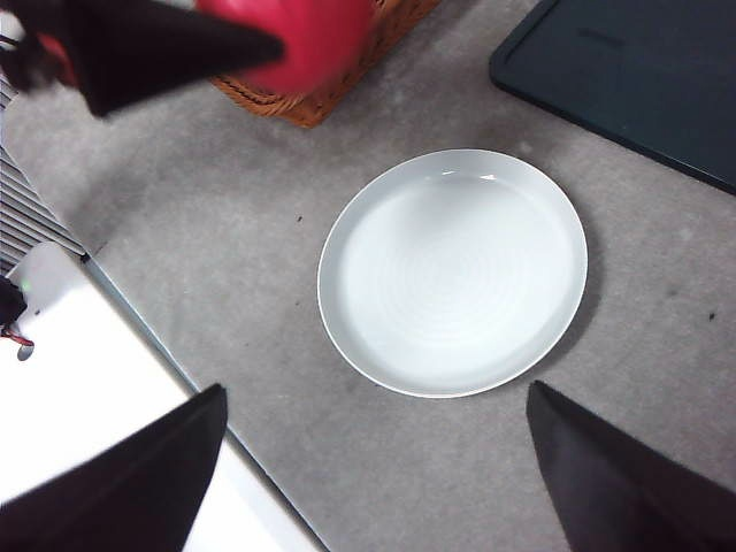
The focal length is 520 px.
Assess: is the plate located at 451,270 too wide for a finger spread of 44cm? (Y/N) N.
Answer farther or closer: relative to the camera, which way must the plate located at 451,270 move to reach the tomato located at 301,39? Closer.
Given that the plate located at 451,270 won't move, must the tomato located at 301,39 go left or right to reach it? Right.
On screen, relative to the plate located at 451,270, is the tomato located at 301,39 up or down? Up.
